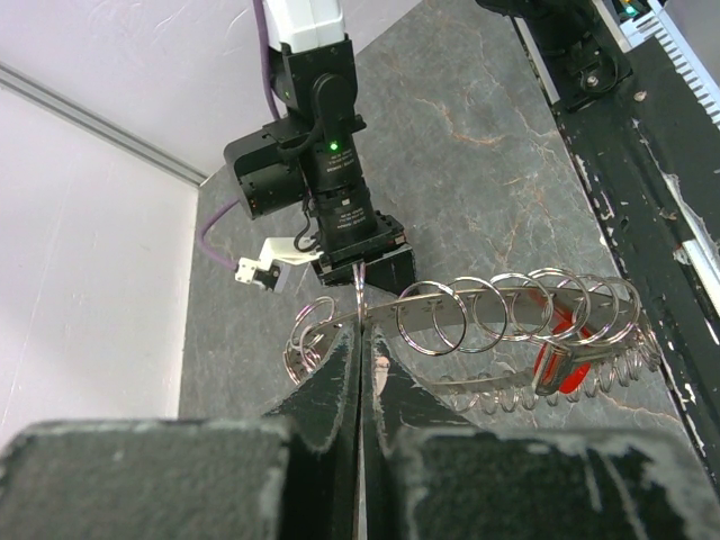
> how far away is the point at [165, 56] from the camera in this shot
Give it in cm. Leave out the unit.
85.2
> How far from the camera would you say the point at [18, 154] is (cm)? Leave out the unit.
82.4
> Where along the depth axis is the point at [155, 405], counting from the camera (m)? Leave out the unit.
0.826
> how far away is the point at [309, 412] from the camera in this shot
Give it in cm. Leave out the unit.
8.4
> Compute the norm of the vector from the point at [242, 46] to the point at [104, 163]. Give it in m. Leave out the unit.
0.358
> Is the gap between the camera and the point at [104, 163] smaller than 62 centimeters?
no
